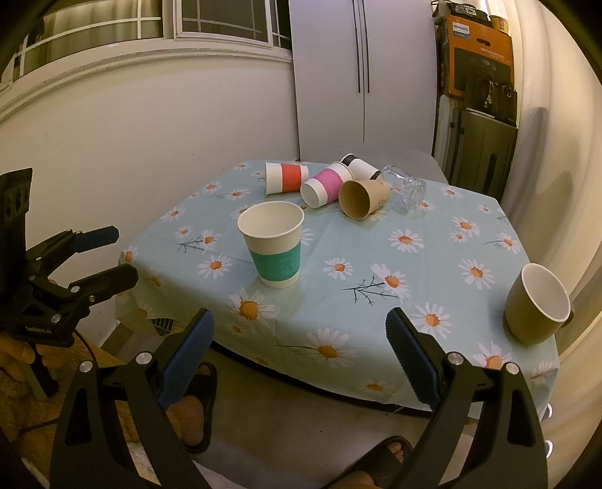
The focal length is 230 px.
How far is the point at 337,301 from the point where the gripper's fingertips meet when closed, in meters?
0.15

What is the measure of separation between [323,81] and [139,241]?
61.03 inches

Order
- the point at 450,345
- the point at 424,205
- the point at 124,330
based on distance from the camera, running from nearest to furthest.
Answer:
1. the point at 450,345
2. the point at 424,205
3. the point at 124,330

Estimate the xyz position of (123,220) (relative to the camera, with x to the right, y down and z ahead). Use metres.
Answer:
(-0.589, -0.101, 0.617)

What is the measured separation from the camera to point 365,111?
4.374 ft

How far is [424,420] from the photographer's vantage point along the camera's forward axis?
1.373 ft

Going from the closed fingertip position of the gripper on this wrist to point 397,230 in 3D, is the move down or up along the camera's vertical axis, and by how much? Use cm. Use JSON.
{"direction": "up", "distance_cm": 7.1}

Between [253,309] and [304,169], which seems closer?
[253,309]

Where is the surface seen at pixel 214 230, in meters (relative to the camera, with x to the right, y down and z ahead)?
(-0.155, -0.037, 0.411)

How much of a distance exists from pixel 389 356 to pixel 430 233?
9.66 inches

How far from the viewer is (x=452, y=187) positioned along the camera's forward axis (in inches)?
19.58

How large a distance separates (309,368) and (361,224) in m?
0.25

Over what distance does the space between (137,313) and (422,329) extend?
61.4cm

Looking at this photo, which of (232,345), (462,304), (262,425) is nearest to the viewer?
(462,304)

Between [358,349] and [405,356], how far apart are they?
0.493 feet

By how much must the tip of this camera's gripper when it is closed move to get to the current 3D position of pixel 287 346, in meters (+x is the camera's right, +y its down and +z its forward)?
(-0.014, 0.082, 0.136)

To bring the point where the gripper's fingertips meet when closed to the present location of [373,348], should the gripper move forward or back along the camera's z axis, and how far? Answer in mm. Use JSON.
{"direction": "forward", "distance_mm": 90}

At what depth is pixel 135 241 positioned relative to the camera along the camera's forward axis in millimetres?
408

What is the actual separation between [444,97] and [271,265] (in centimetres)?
150.7

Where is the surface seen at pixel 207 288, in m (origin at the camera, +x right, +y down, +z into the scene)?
(-0.123, 0.053, 0.298)

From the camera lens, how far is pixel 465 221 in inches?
14.86

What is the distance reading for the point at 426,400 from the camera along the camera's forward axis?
6.3 centimetres

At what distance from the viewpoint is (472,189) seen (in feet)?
2.98

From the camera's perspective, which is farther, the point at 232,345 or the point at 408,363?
the point at 232,345

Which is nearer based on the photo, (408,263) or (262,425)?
(408,263)

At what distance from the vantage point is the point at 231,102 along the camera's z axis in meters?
0.94

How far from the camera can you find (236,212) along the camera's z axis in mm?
454
